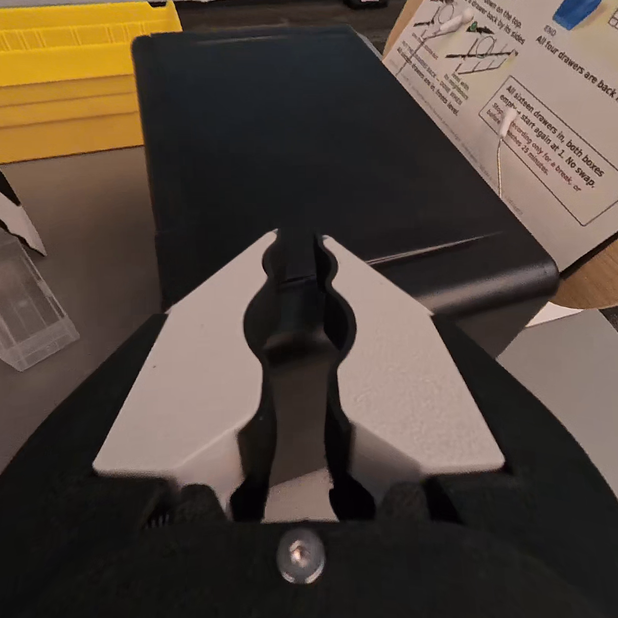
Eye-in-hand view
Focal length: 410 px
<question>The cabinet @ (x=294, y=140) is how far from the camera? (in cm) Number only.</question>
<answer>20.9</answer>
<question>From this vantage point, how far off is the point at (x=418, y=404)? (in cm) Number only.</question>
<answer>7.6</answer>
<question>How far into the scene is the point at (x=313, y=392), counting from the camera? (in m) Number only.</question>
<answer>0.180</answer>
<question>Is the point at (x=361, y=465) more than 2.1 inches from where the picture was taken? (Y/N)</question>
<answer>Y</answer>
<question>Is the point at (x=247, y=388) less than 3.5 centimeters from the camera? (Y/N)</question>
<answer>N</answer>
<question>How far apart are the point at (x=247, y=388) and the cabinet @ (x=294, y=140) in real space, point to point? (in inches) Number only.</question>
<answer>6.6</answer>
